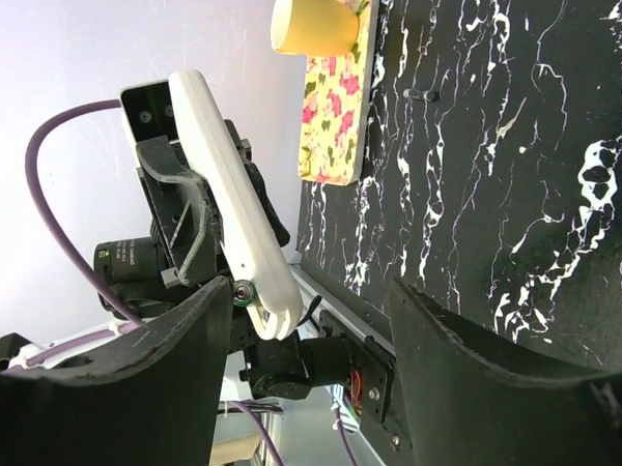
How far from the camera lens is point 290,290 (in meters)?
0.155

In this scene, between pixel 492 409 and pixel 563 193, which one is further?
pixel 563 193

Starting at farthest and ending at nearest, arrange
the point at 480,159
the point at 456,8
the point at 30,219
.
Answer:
1. the point at 30,219
2. the point at 456,8
3. the point at 480,159

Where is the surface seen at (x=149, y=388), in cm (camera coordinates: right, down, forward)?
(-2.9, 2.8, 7.3)

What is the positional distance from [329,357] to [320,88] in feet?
1.393

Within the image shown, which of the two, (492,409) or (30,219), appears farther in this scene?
(30,219)

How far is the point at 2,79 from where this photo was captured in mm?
594

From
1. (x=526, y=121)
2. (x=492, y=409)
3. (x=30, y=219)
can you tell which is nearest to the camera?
(x=492, y=409)

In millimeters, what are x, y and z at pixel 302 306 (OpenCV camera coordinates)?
(-3, 28, 158)

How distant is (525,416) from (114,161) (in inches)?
28.29

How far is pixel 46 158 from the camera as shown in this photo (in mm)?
635

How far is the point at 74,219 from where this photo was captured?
0.666m

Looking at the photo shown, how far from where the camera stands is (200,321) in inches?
4.12

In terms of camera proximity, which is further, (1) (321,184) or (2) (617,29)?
(1) (321,184)

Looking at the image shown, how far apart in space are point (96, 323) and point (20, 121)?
34.9 cm

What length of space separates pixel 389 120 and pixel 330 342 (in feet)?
0.946

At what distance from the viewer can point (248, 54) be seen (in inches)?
27.35

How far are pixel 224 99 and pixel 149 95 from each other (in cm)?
43.6

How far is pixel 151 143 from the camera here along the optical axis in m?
0.262

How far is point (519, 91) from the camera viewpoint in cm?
30.9

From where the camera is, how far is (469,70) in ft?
1.179

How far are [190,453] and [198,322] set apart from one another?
0.031 meters

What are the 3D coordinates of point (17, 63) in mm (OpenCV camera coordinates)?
(-429, -247, 594)
